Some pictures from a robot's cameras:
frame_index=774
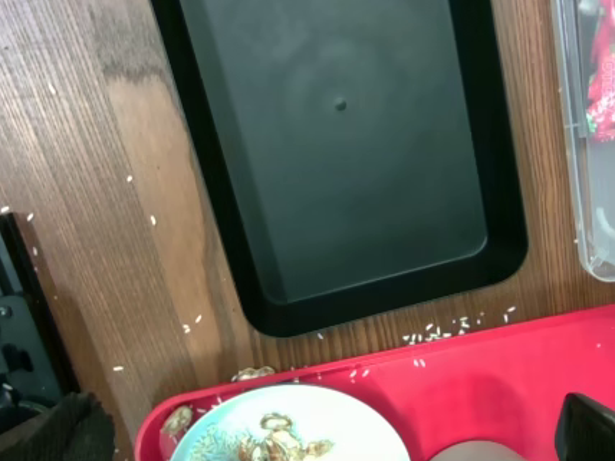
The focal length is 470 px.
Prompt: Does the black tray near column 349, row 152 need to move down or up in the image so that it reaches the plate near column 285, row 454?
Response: Down

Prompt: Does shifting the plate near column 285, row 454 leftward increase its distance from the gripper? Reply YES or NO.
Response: YES

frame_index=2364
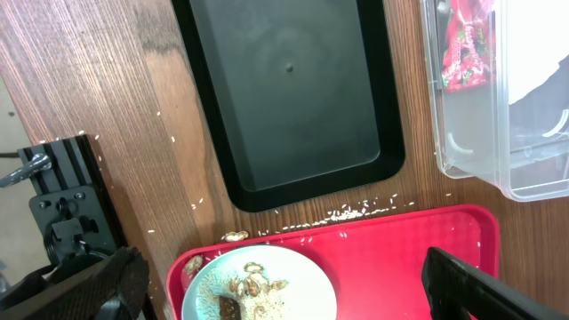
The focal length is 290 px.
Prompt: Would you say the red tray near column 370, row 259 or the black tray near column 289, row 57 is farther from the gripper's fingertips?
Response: The red tray

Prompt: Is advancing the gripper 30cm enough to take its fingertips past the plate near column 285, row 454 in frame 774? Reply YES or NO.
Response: YES

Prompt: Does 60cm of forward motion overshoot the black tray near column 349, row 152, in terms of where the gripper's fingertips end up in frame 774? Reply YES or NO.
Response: YES

